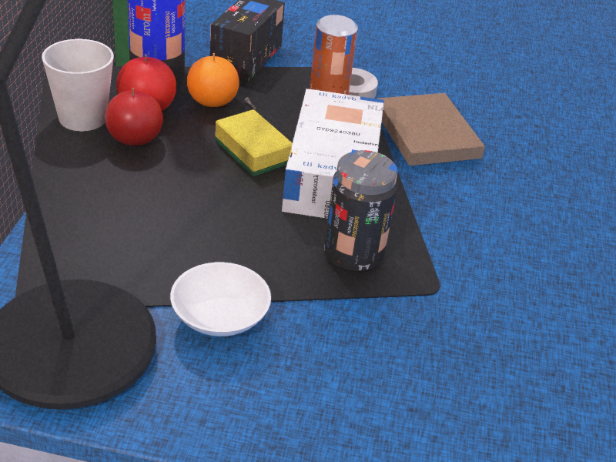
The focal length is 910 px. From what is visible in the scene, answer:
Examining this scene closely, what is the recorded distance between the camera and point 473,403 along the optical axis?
871 mm

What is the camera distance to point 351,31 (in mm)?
1146

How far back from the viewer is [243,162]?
1.124 metres

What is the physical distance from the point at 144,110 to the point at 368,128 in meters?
0.273

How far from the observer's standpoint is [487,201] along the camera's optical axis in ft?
3.682

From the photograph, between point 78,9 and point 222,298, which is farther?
point 78,9

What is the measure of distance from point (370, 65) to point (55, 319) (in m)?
0.676

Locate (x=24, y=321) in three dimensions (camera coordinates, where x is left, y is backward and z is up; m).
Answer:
(0.272, -0.872, -0.087)

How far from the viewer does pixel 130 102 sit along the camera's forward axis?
3.611 feet

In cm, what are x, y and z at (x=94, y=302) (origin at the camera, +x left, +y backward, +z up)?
(21.1, -90.0, -7.0)

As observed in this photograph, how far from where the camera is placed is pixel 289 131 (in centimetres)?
119.8

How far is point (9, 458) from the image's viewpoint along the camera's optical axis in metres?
1.644

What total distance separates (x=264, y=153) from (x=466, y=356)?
35.7cm

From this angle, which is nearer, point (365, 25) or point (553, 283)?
point (553, 283)

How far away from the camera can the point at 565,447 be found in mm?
839

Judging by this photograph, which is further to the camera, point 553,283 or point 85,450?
point 553,283

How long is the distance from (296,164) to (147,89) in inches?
9.63
